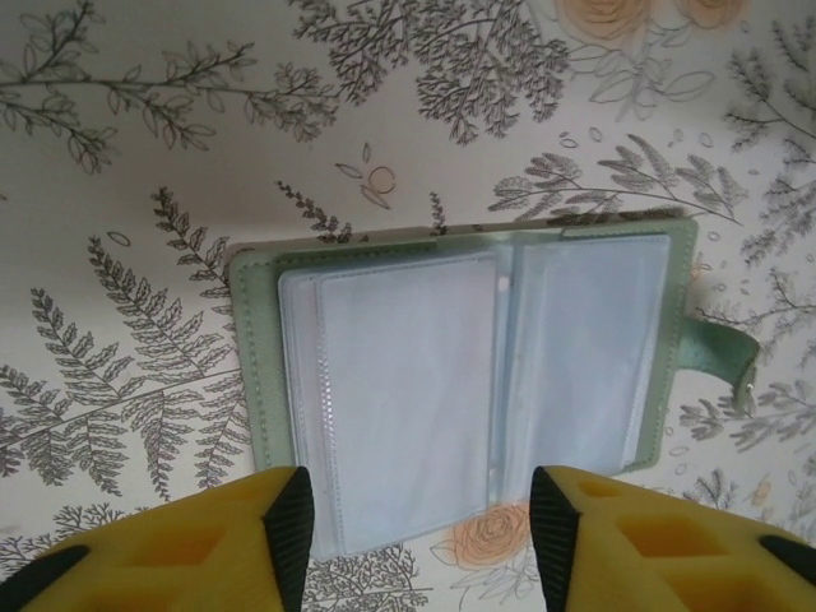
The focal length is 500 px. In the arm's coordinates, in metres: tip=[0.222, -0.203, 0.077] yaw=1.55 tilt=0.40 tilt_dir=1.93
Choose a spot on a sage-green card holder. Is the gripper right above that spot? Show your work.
Sage-green card holder: at (431, 369)
Spot straight below the gripper: (341, 362)
Offset right in the picture ≈ 0.028 m
Offset up in the picture ≈ -0.006 m
Picture right, in the arm's axes = (cos(yaw), sin(yaw)) = (cos(1.55), sin(1.55)) = (0.021, 1.000)
Picture up, in the arm's axes = (-sin(yaw), cos(yaw)) = (-1.000, 0.021)
Move = offset right × picture right + offset up × picture up = 0.028 × (0.021, 1.000) + (-0.006) × (-1.000, 0.021) = (0.007, 0.028) m
New position = tip + move = (0.222, -0.203) + (0.007, 0.028) = (0.229, -0.175) m
Length of the move = √(0.007² + 0.028²) = 0.029 m
Lined up (within 0.02 m)? 0.029 ≥ 0.02, so no
